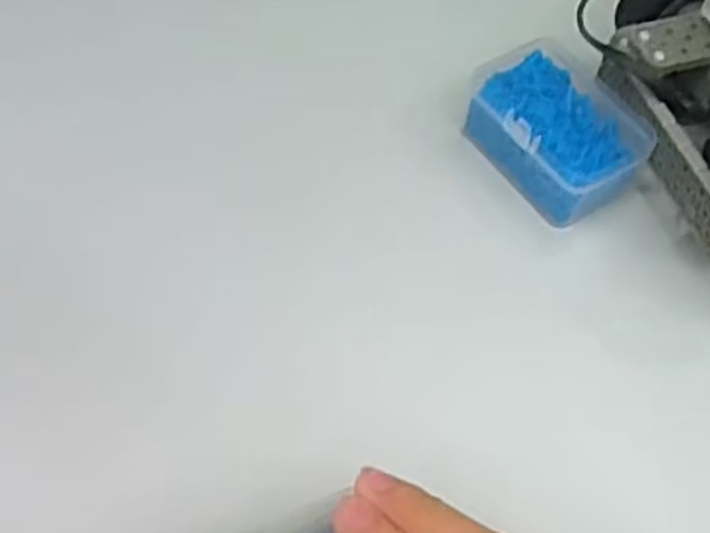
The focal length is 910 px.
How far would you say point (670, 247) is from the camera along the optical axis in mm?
390

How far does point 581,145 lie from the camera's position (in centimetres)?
39.2

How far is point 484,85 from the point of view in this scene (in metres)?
0.40

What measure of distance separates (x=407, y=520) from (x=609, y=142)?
202 mm

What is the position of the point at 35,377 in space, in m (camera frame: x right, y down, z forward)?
(-0.138, 0.048, 0.394)

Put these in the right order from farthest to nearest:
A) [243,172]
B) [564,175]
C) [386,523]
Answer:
[243,172], [564,175], [386,523]

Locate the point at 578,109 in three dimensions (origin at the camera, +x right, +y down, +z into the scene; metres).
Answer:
(0.098, -0.069, 0.402)

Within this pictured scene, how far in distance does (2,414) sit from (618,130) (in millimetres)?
291

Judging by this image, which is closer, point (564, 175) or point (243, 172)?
point (564, 175)

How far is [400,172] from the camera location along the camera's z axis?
428mm

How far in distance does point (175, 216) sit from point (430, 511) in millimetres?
205

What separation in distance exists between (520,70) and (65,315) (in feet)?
0.75

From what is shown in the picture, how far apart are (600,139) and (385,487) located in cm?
19.4

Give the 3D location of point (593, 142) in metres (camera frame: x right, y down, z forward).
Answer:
(0.102, -0.053, 0.393)

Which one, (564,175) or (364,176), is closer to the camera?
(564,175)

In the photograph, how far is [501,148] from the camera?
402 mm

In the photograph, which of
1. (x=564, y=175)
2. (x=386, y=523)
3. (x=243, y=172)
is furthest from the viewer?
(x=243, y=172)

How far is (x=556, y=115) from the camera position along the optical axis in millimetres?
396

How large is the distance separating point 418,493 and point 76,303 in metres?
0.20

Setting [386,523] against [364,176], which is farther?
[364,176]

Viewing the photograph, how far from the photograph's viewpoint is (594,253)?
39.2cm

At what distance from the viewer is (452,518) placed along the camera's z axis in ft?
0.88

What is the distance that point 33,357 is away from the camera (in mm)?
394
